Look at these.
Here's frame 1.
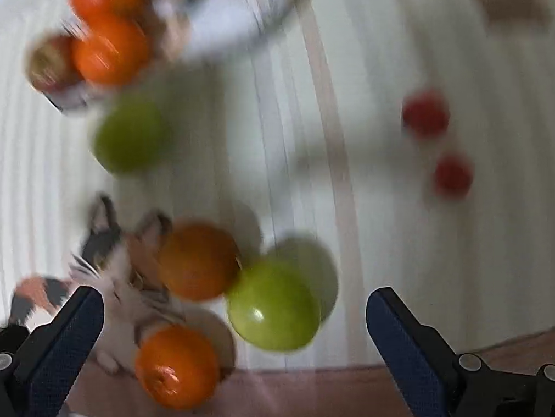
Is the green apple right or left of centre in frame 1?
Left.

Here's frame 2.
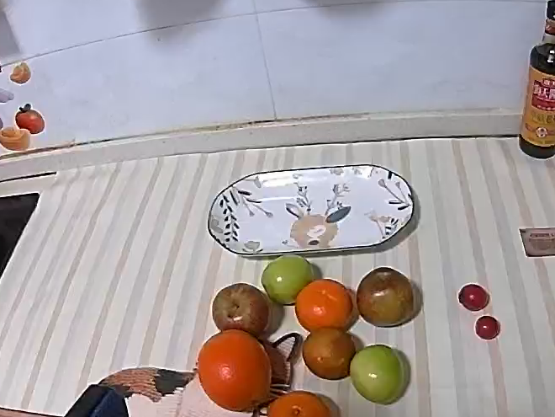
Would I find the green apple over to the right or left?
Right.

